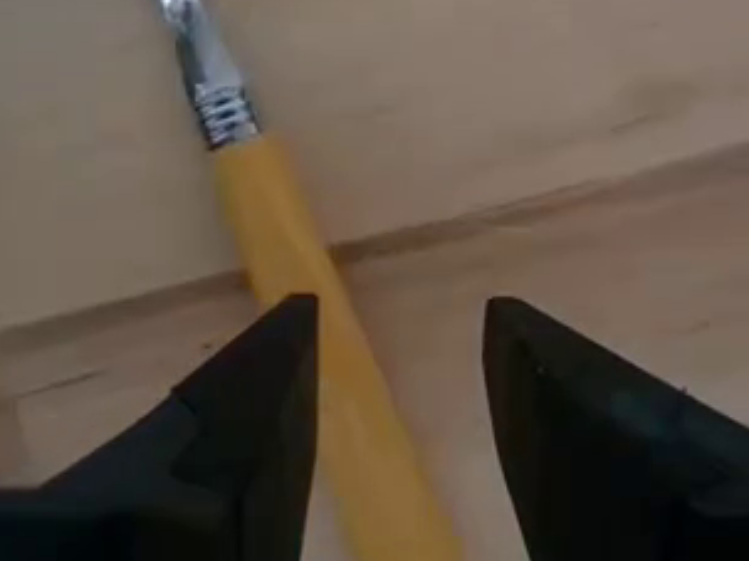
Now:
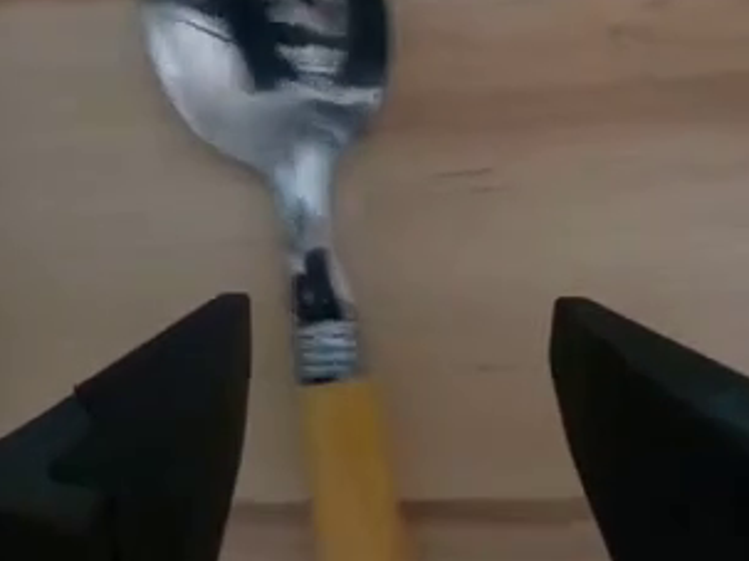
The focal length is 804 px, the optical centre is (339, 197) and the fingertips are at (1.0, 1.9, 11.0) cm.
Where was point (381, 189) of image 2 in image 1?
out of view
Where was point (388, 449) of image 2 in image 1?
[306, 201]
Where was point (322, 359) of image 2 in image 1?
[221, 124]
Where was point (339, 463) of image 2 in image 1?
[261, 219]
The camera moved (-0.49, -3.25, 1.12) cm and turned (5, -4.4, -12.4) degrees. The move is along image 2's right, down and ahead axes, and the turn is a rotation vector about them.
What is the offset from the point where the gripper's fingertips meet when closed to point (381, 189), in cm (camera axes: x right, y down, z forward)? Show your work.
Match in image 1: out of view, so can't triangulate
Depth by eye ≈ 15.3 cm
Right of the camera = (x - centre x) · depth / focal length = (381 - 339) · 15.3 / 804 = 0.8 cm
Down from the camera = (y - centre y) · depth / focal length = (189 - 197) · 15.3 / 804 = -0.2 cm
Offset = (right, down, depth) - fingertips = (0.8, -0.2, 15.3) - (1.0, 1.9, 11.0) = (-0.2, -2.1, 4.3) cm
If I closed now, would that point be between the fingertips? no
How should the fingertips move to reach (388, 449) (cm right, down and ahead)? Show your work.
Match in image 1: (306, 201)
Lens distortion: small
With the camera's turn undone = (306, 201) rotated by (-5, 4.4, 12.4) degrees = (360, 270)
Shift in y = 270 - 449 = -179 px
Pixels from centre = 270 - 197 = 73 px
Depth = (focal length · move down - pixels from centre · move ahead) / shift = (804 · (-3.25) - 73 · 1.12) / (-179) = (-2613 - 81.76) / (-179) = -2694.76 / (-179) = 15.1 cm
Right of the camera = (x - centre x) · depth / focal length = (388 - 339) · 15.1 / 804 = 0.9 cm
Down from the camera = (y - centre y) · depth / focal length = (449 - 197) · 15.1 / 804 = 4.7 cm
Offset = (right, down, depth) - fingertips = (0.9, 4.7, 15.1) - (1.0, 1.9, 11.0) = (-0.1, 2.8, 4.1) cm
If I closed now, would that point be between the fingertips? no
